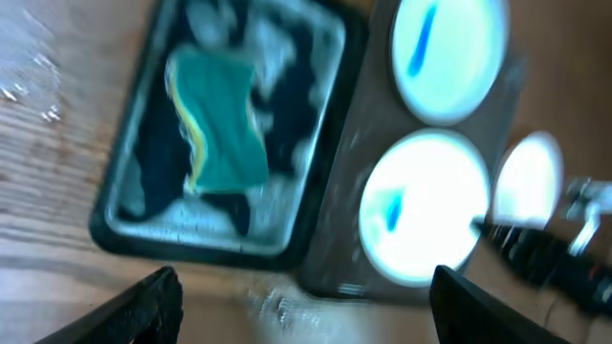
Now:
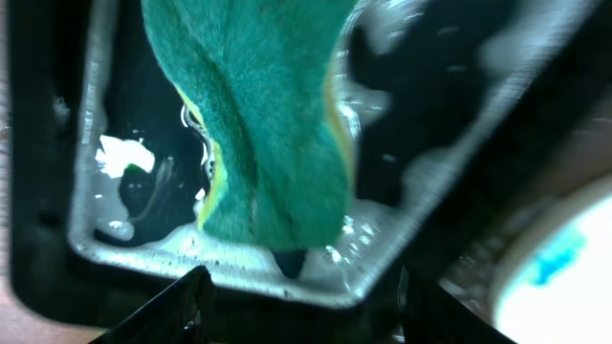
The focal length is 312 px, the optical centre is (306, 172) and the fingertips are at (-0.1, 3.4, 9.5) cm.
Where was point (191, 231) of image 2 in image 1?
[181, 203]
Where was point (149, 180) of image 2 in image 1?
[158, 170]
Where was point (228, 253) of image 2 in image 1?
[202, 219]
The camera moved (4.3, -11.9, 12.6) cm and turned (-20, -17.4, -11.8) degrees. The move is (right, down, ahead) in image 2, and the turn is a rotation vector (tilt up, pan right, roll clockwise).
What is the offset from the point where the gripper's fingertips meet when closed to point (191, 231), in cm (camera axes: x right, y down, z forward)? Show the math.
Match in image 1: (181, 203)
Lens distortion: small
Without the rotation = (181, 203) rotated by (20, 17.4, 11.8) degrees = (287, 78)
Parallax in y = 78 - 231 = -153 px
Pixels from centre = 78 - 172 = -94 px
Depth = (focal length * move down - pixels from centre * move ahead) / parallax = (312 * (-11.9) - (-94) * 12.6) / (-153) = (-3712.8 - (-1184.4)) / (-153) = -2528.4 / (-153) = 16.5 cm
Right of the camera = (x - centre x) * depth / focal length = (191 - 306) * 16.5 / 312 = -6.1 cm
Down from the camera = (y - centre y) * depth / focal length = (231 - 172) * 16.5 / 312 = 3.1 cm
Offset = (right, down, depth) - fingertips = (-6.1, 3.1, 16.5) - (-0.1, 3.4, 9.5) = (-6.0, -0.3, 7.0) cm
Would the fingertips close on that exact spot? no
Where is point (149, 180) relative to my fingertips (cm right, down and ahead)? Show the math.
Match in image 1: (158, 170)
Lens distortion: small
Without the rotation = (158, 170) rotated by (20, 17.4, 11.8) degrees = (270, 40)
Parallax in y = 40 - 180 = -140 px
Pixels from centre = 40 - 172 = -132 px
Depth = (focal length * move down - pixels from centre * move ahead) / parallax = (312 * (-11.9) - (-132) * 12.6) / (-140) = (-3712.8 - (-1663.2)) / (-140) = -2049.6 / (-140) = 14.6 cm
Right of the camera = (x - centre x) * depth / focal length = (149 - 306) * 14.6 / 312 = -7.3 cm
Down from the camera = (y - centre y) * depth / focal length = (180 - 172) * 14.6 / 312 = 0.4 cm
Offset = (right, down, depth) - fingertips = (-7.3, 0.4, 14.6) - (-0.1, 3.4, 9.5) = (-7.2, -3.0, 5.1) cm
Would the fingertips close on that exact spot? no
